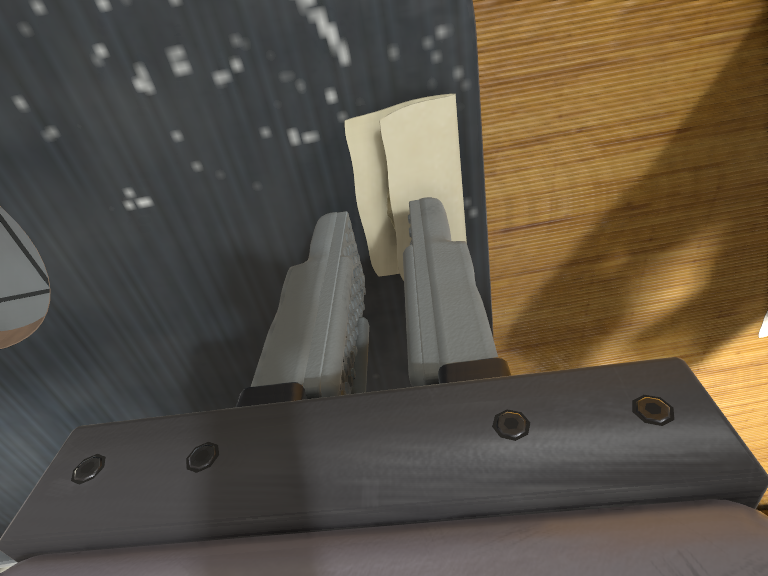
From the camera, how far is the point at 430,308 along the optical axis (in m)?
0.10

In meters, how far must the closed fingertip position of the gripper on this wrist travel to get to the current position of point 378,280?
0.04

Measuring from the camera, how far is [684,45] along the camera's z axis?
39.7cm

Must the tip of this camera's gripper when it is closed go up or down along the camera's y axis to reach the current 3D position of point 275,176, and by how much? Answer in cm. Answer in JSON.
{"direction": "up", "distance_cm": 2.5}

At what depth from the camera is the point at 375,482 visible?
5.7cm

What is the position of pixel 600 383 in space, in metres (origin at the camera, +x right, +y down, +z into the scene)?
(0.030, 0.013, 0.063)

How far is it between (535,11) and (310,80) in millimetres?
312

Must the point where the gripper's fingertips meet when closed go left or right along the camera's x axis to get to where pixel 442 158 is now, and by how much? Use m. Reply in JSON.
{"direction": "right", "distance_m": 0.020}

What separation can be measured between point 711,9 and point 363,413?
0.49 m

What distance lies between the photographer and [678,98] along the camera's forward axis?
1.386 feet

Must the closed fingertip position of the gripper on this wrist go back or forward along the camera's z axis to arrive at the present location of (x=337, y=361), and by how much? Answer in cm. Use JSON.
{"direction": "back", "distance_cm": 6.0}

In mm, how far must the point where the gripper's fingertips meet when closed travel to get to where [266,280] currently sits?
62

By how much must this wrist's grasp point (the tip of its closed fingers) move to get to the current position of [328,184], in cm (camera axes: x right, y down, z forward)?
(-2.1, -2.3, 1.5)

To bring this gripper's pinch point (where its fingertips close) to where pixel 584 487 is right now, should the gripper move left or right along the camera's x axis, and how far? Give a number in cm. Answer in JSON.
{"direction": "right", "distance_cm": 2.2}

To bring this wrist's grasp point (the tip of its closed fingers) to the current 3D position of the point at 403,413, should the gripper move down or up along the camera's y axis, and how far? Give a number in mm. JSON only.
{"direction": "down", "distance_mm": 33}

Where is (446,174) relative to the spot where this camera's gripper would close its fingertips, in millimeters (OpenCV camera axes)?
(22, -25, 8)

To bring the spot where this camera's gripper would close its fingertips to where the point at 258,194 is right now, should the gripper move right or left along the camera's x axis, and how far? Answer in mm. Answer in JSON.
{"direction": "left", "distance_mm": 47}

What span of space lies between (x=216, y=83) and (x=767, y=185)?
575 millimetres

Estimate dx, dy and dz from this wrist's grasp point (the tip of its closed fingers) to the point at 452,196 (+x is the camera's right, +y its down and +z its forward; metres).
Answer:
(0.025, -0.018, 0.014)

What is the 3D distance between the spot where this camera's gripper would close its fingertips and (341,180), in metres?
0.03
